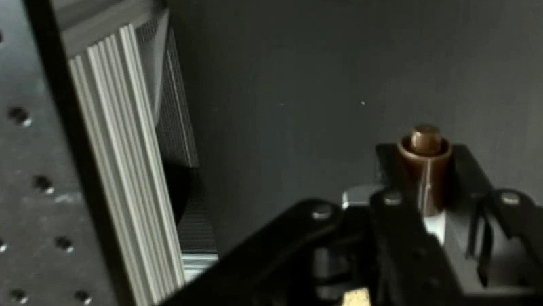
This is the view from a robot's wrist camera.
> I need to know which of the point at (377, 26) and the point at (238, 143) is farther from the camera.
The point at (238, 143).
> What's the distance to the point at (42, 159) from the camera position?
16 cm.
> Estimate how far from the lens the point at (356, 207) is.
13 cm.
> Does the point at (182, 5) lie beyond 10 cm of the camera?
Yep.
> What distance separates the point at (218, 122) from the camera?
25 cm.
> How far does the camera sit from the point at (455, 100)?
23 cm.
